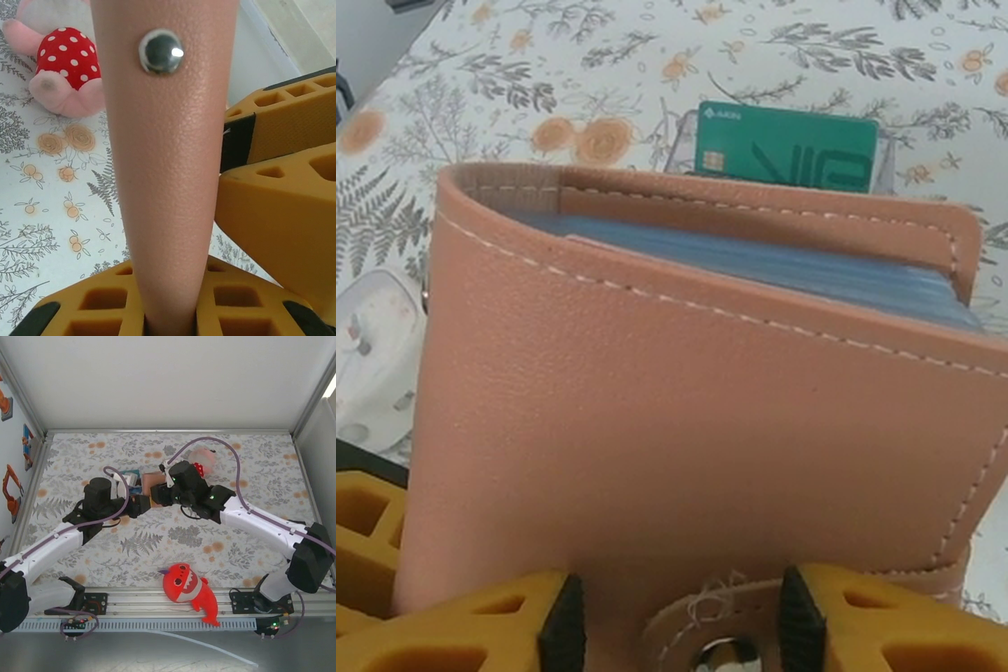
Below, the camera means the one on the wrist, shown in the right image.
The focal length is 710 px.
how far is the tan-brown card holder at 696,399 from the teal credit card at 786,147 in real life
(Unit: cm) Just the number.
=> 26.3
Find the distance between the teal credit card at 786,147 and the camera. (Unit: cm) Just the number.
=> 31.9
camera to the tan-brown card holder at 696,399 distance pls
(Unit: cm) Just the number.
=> 7.7
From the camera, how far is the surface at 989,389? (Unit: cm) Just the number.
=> 7.6
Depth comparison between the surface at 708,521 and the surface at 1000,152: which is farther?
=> surface at 1000,152
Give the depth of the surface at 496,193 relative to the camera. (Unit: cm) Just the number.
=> 9.0
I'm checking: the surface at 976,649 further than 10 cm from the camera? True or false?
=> false
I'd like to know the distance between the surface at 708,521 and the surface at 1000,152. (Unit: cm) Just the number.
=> 32.9
